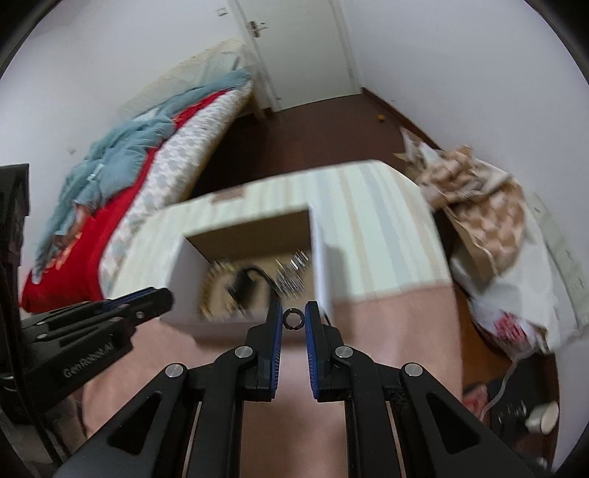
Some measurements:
Prompt: What's the z-distance of the point at (321, 279) from the camera?
A) 5 cm
B) 18 cm
C) 9 cm
D) 2 cm
Response: B

Prompt: Quick one: depth of the point at (153, 305)?
A) 26 cm
B) 14 cm
Response: B

Prompt: Let me know the depth of the point at (248, 363).
A) 7 cm
B) 5 cm
Response: A

Prompt: I'd like to know which is nearer the camera: the point at (204, 267) or the point at (154, 87).
A) the point at (154, 87)
B) the point at (204, 267)
Response: B

Prompt: What depth does the camera see the point at (132, 260) at?
A) 67 cm
B) 41 cm
C) 25 cm
D) 15 cm
Response: B

Prompt: Between the point at (321, 279) and the point at (132, 260), how far is it?
A) 23 cm
B) 44 cm
Response: B

Prompt: So how far away from us is the point at (479, 176) in this picture?
A) 77 cm
B) 120 cm
C) 49 cm
Response: C

